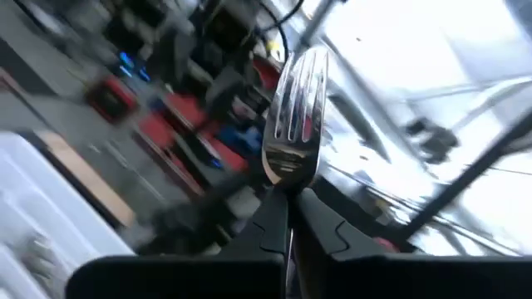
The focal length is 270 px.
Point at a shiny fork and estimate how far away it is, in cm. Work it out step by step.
Pixel: (294, 120)
Edges: (268, 112), (322, 118)
Size in the image = √((322 − 268)² + (118 − 112)²) = 54 px
Real size ≈ 2.0 cm
Depth = focal length × real size ÷ size in the image = 270 × 2.0 ÷ 54 = 10.0 cm
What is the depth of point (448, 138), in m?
3.185
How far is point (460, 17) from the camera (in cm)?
241.7
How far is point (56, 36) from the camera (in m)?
3.460
